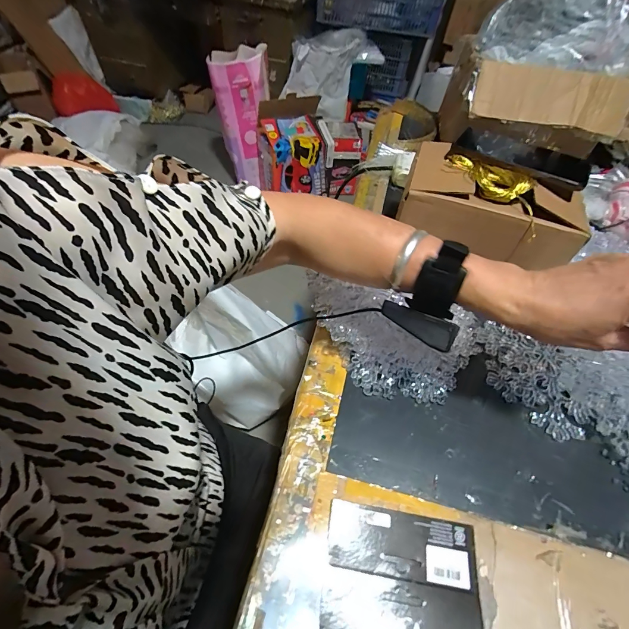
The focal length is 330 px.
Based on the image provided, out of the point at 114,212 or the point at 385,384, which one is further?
the point at 385,384

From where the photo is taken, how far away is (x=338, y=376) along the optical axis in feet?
1.297

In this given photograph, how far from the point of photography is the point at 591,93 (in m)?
0.611

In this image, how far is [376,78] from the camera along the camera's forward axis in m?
2.202

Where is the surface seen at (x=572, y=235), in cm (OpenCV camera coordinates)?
(29.6, -9.1, 38.6)

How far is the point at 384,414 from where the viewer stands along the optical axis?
0.368m

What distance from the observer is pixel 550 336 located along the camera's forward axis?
0.254 meters

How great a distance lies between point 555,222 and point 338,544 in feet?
1.376

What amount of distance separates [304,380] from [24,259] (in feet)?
0.945

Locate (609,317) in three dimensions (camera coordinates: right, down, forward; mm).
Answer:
(199, 2, 227)

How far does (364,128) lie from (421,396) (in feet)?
6.757

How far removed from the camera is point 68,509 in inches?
6.89

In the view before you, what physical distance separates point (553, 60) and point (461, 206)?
461 mm

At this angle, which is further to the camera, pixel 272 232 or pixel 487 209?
pixel 487 209

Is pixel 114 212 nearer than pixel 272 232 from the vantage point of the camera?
Yes

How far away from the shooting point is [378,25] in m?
1.982

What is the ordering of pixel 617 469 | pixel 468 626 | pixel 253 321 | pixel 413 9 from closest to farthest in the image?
1. pixel 468 626
2. pixel 617 469
3. pixel 253 321
4. pixel 413 9

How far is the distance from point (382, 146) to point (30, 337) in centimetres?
74.6

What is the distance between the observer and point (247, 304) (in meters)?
0.872

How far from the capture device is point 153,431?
0.719 ft

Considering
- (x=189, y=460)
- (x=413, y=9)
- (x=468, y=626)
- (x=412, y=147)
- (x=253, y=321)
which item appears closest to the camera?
(x=189, y=460)

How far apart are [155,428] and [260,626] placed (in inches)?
7.11

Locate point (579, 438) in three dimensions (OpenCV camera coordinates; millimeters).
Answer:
(290, 135, 366)
